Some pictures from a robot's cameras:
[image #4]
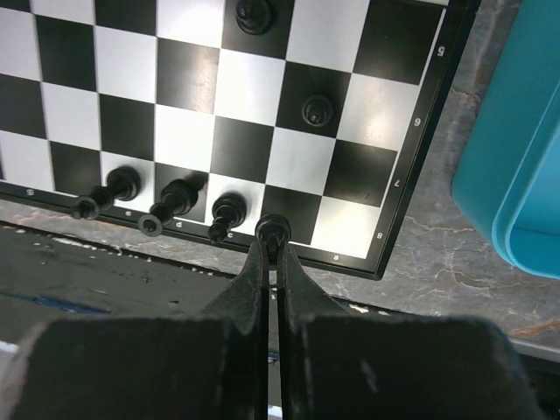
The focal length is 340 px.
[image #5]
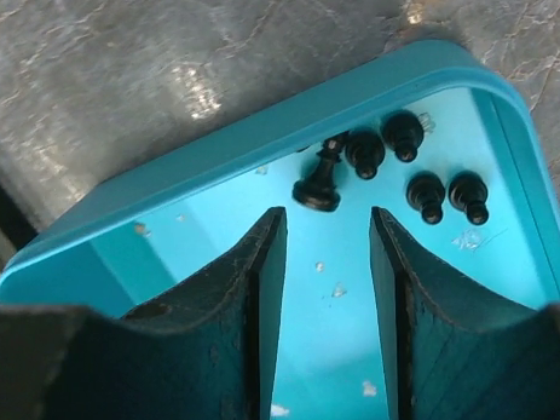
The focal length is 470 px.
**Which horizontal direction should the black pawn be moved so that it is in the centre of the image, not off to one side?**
left

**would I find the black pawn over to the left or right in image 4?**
left

